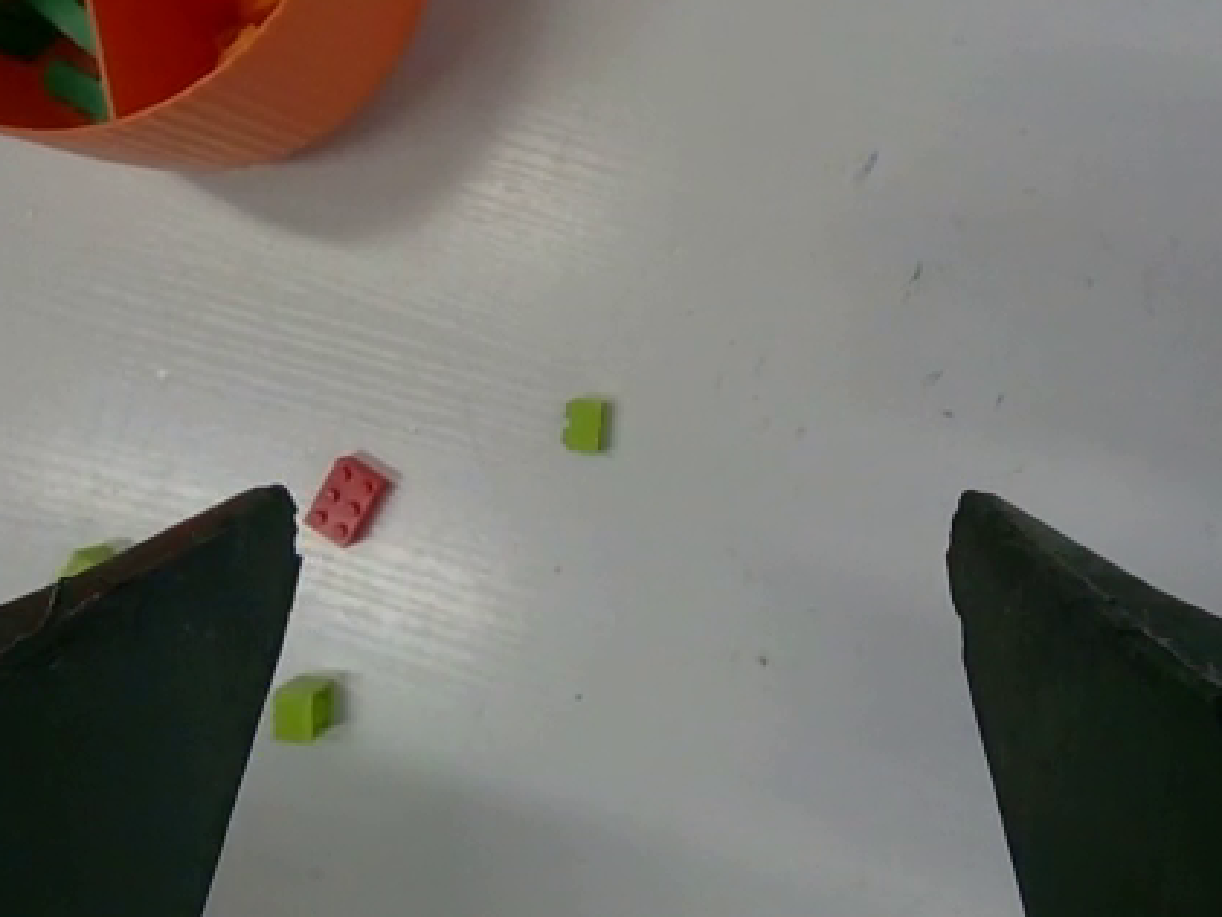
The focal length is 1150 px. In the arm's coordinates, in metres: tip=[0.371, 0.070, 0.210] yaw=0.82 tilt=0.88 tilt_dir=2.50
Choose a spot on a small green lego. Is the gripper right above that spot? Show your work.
Small green lego: at (309, 700)
Going straight down, the gripper lands at: (738, 435)
Gap right in the image ~ -0.131 m
Gap up in the image ~ -0.082 m
Image right, in the arm's axes = (cos(yaw), sin(yaw)) = (cos(0.82), sin(0.82)) = (0.682, 0.731)
Image up, in the arm's axes = (-sin(yaw), cos(yaw)) = (-0.731, 0.682)
Move = gap right * image right + gap up * image up = -0.131 * (0.682, 0.731) + (-0.082) * (-0.731, 0.682) = (-0.029, -0.152) m
Target = tip + move = (0.371, 0.070) + (-0.029, -0.152) = (0.342, -0.082) m
Length of the move = sqrt((-0.029)**2 + (-0.152)**2) = 0.155 m
Lined up (within 0.02 m)? 0.155 >= 0.02, so no
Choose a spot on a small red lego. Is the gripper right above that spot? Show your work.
Small red lego: at (355, 488)
Going straight down, the gripper lands at: (738, 435)
Gap right in the image ~ -0.118 m
Gap up in the image ~ -0.017 m
Image right, in the arm's axes = (cos(yaw), sin(yaw)) = (cos(0.82), sin(0.82)) = (0.682, 0.731)
Image up, in the arm's axes = (-sin(yaw), cos(yaw)) = (-0.731, 0.682)
Move = gap right * image right + gap up * image up = -0.118 * (0.682, 0.731) + (-0.017) * (-0.731, 0.682) = (-0.068, -0.098) m
Target = tip + move = (0.371, 0.070) + (-0.068, -0.098) = (0.303, -0.028) m
Length of the move = sqrt((-0.068)**2 + (-0.098)**2) = 0.119 m
Lined up (within 0.02 m)? 0.119 >= 0.02, so no
